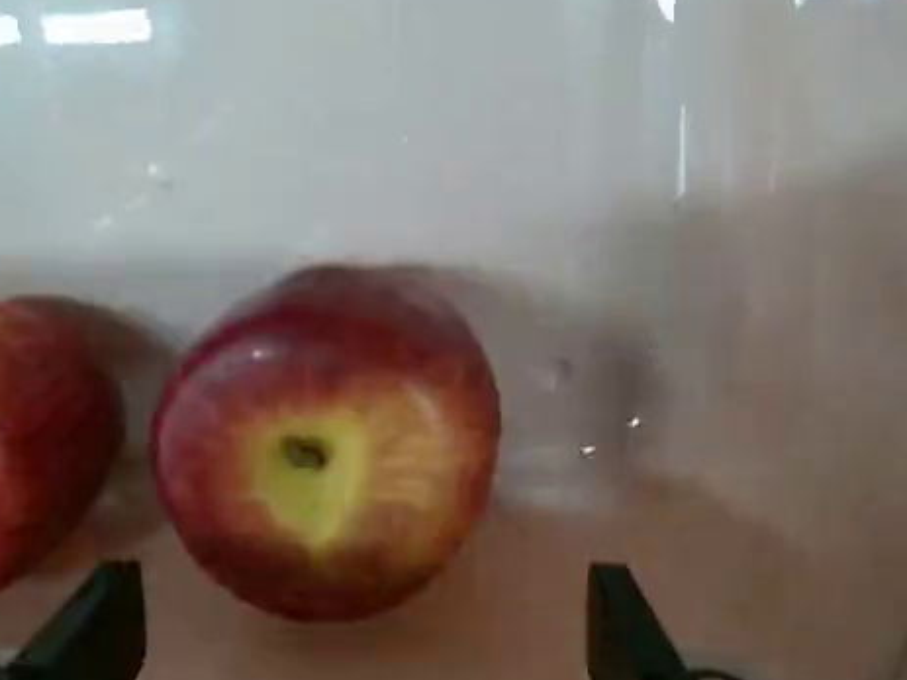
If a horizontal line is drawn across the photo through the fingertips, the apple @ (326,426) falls above it.
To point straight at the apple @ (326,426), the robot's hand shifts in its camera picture up.
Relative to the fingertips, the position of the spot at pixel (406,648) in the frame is lower.
